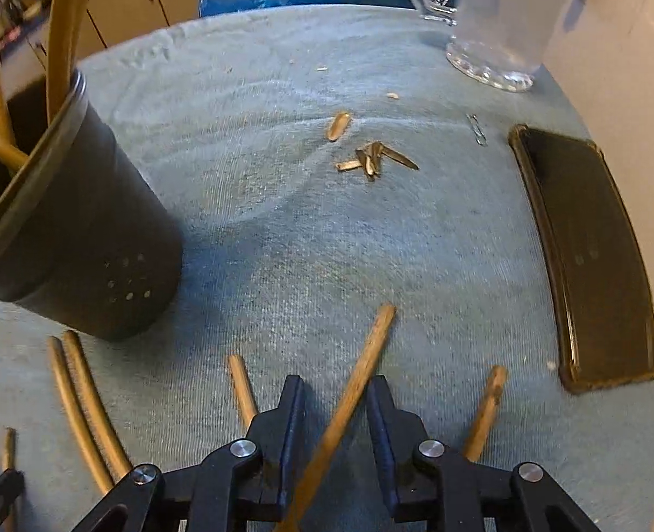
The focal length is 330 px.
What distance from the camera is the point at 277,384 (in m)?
0.121

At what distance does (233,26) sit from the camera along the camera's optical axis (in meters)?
0.250

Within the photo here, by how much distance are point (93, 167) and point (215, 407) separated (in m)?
0.099

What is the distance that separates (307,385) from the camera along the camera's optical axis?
12.1cm

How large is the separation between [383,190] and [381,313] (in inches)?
2.43

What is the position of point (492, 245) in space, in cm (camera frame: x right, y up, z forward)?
(7.8, 1.1, 14.2)

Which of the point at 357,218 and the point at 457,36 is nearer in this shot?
the point at 357,218

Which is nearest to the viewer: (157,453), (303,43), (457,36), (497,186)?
(157,453)

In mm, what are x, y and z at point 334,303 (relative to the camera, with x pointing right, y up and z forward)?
(3, -15, 134)

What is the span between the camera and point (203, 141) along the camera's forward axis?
0.178 meters

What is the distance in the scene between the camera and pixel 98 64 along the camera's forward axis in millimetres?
260

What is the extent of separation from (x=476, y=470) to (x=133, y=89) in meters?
0.328

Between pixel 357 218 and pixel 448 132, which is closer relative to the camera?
pixel 357 218

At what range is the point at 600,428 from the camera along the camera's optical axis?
0.334ft

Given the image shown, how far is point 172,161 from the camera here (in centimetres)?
17.3

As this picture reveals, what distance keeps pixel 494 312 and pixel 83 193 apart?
15.8 cm

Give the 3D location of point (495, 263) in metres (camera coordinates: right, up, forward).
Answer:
(0.078, 0.003, 0.139)

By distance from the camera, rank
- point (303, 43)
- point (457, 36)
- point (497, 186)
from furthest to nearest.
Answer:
point (303, 43) → point (457, 36) → point (497, 186)

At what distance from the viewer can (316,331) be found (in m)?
0.130

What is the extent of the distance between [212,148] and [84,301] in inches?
4.50

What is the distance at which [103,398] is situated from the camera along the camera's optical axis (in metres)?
0.119

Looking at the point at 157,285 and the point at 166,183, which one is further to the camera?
the point at 166,183

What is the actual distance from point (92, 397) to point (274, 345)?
0.094 m
